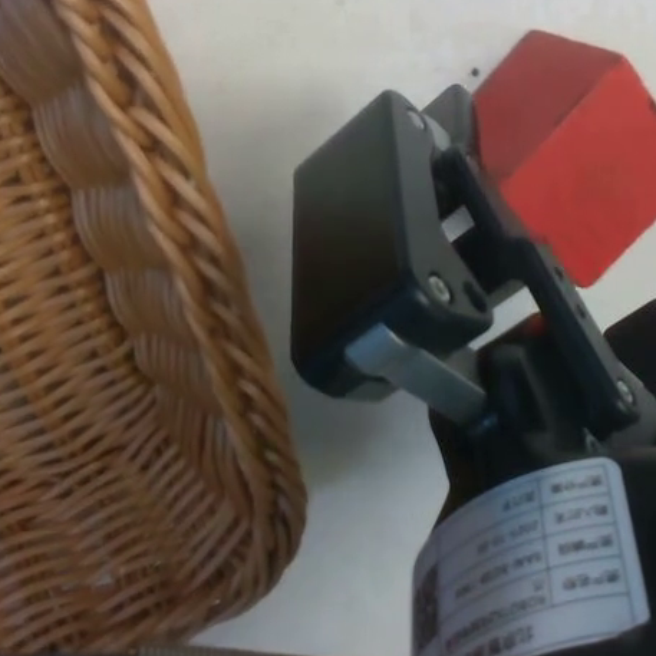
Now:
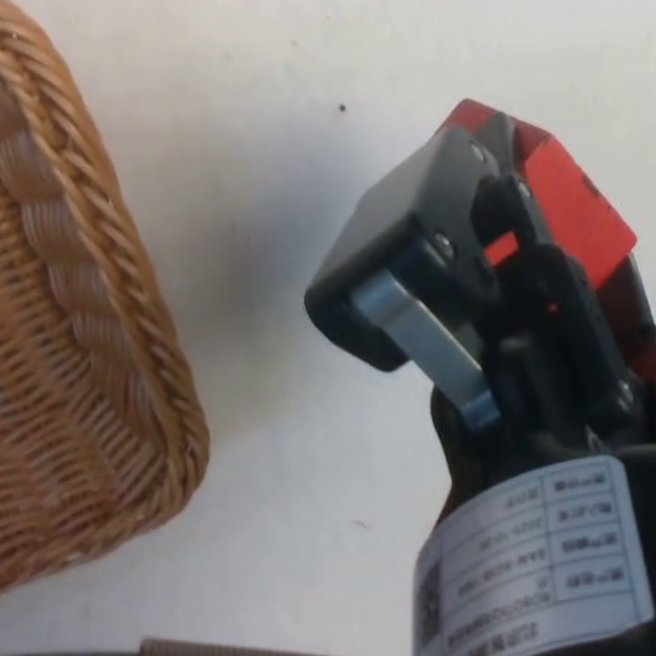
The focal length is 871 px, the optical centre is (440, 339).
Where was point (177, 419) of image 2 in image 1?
[267, 477]
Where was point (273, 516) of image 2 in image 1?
[365, 582]
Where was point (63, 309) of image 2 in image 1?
[124, 328]
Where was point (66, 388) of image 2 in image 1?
[124, 429]
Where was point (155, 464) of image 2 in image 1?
[236, 532]
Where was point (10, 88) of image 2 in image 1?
[60, 12]
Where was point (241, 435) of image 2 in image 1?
[333, 486]
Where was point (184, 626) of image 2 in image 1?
out of view
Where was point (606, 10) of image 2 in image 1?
out of view
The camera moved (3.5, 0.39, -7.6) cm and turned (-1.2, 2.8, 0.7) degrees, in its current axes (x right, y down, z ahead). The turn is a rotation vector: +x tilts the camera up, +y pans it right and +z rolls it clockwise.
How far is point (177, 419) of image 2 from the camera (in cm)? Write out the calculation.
In image 1: (267, 477)
Lens distortion: small
Without the rotation = (267, 477) rotated by (1.2, -2.8, -0.7) degrees = (225, 462)
Disparity in x = 225 − 177 = 48 px
Pixels from centre = 225 − 440 = -215 px
Depth = (focal length × move right − pixels from centre × move ahead) / disparity = (871 × 3.5 − (-215) × (-7.6)) / 48 = (3048.5 − 1634) / 48 = 1414.5 / 48 = 29.5 cm
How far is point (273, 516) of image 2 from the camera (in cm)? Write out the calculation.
In image 1: (365, 582)
Lens distortion: small
Without the rotation = (365, 582) rotated by (1.2, -2.8, -0.7) degrees = (325, 565)
Disparity in x = 325 − 273 = 52 px
Pixels from centre = 325 − 440 = -115 px
Depth = (focal length × move right − pixels from centre × move ahead) / disparity = (871 × 3.5 − (-115) × (-7.6)) / 52 = (3048.5 − 874) / 52 = 2174.5 / 52 = 41.8 cm
